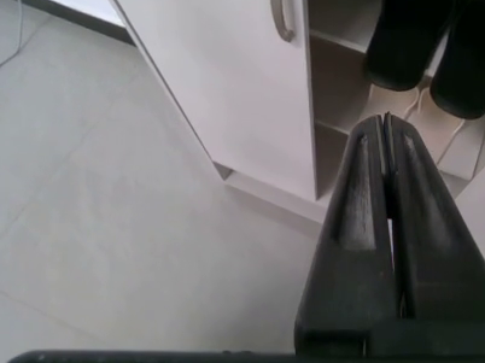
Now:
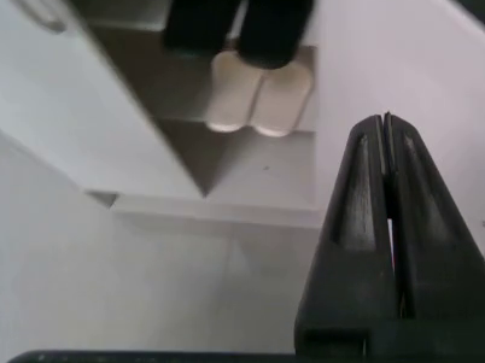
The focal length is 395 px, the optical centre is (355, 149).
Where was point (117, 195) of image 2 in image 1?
[233, 172]
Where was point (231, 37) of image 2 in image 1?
[427, 75]
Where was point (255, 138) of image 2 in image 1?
hidden
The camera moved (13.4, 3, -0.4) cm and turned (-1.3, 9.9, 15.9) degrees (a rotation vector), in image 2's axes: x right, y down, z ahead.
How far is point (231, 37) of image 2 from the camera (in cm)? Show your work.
Match in image 1: (427, 75)
Lens distortion: small
Corrected for the turn = (427, 75) rotated by (1.3, -9.9, -15.9) degrees = (335, 59)
Disparity in x = 335 - 231 = 104 px
Pixels from centre = 335 - 355 = -20 px
Depth = (focal length * move right - pixels from centre * move ahead) / disparity = (395 * 13.4 - (-20) * (-0.4)) / 104 = (5293 - 8) / 104 = 5285 / 104 = 50.8 cm
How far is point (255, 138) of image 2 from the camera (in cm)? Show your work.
Match in image 1: hidden, so can't triangulate
Estimated depth ≈ 97.8 cm
